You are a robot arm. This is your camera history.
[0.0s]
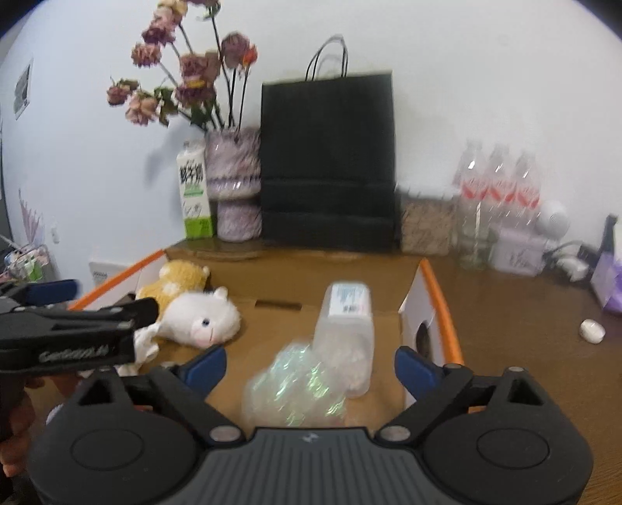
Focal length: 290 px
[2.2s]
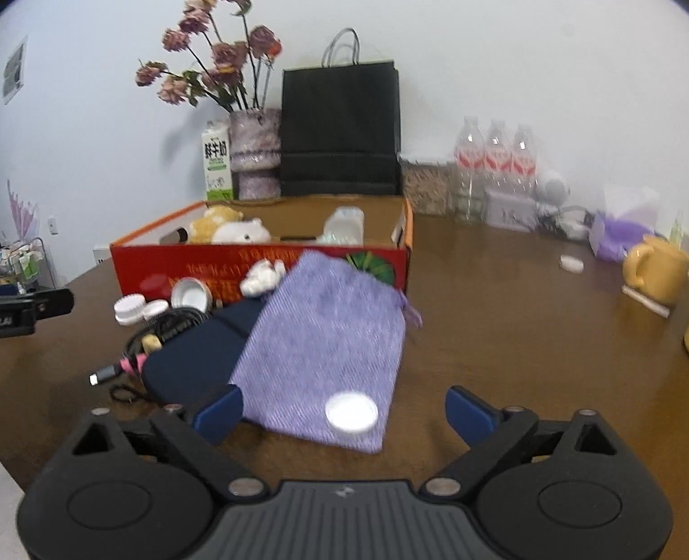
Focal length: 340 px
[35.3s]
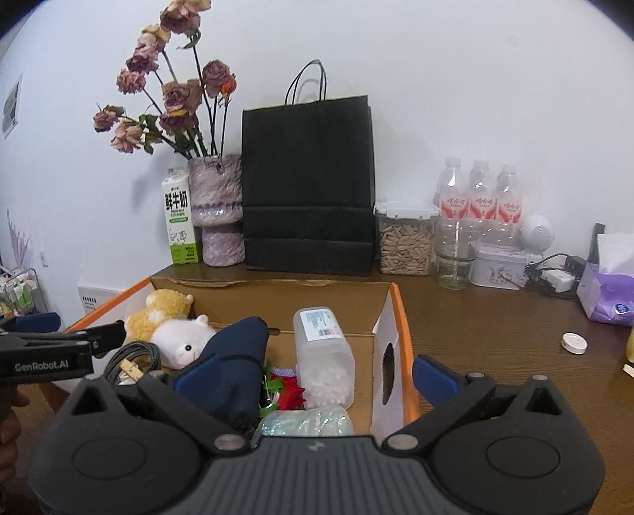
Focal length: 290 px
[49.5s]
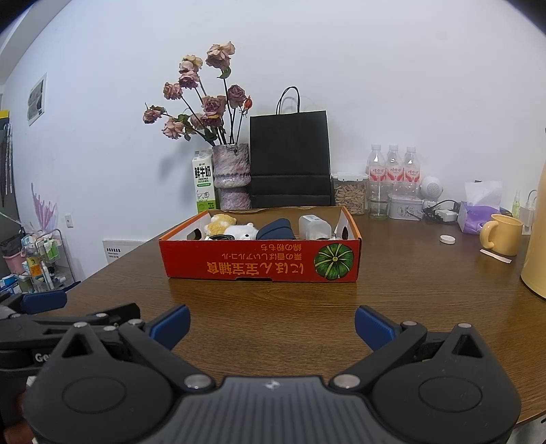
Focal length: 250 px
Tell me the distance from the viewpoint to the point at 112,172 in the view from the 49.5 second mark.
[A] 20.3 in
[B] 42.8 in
B
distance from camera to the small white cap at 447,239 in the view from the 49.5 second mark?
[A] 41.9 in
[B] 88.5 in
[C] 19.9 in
C
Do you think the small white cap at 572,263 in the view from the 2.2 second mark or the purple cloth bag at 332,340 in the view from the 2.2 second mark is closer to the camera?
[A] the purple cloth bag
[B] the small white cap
A
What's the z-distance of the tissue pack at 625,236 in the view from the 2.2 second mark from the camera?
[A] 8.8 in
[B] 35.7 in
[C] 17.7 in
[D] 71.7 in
C
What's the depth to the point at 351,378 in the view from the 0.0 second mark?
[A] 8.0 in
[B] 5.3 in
A
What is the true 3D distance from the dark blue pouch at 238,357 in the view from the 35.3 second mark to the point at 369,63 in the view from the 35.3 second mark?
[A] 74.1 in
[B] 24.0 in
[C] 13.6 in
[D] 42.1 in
B
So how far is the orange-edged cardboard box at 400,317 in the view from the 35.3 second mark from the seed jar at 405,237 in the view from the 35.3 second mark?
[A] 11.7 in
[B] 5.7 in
A
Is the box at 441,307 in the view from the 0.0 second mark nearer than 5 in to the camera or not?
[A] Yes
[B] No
B
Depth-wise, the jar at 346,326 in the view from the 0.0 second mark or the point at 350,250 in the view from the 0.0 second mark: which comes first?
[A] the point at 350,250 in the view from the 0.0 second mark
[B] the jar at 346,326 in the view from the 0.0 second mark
B
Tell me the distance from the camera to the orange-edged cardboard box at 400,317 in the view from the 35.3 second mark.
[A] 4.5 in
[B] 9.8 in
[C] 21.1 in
B
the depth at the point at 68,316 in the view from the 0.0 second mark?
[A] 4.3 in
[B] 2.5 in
A
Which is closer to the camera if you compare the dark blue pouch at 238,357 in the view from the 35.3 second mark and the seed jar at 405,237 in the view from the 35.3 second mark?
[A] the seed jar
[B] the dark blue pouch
B
